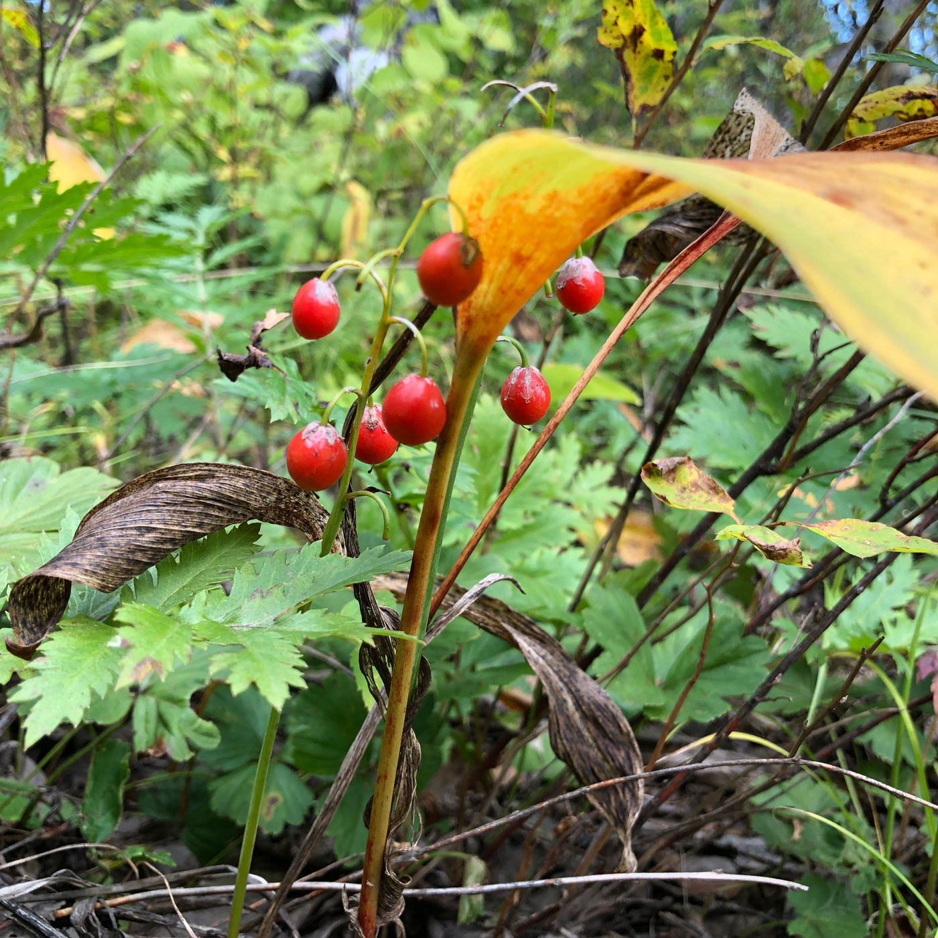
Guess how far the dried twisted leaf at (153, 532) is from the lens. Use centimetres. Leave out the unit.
13
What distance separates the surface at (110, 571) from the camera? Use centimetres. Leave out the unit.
13
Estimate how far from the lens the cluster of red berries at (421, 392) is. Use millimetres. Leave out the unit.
112
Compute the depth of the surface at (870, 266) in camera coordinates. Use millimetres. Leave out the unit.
82
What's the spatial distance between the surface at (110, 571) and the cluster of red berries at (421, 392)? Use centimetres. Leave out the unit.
5
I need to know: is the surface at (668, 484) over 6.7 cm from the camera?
Yes.
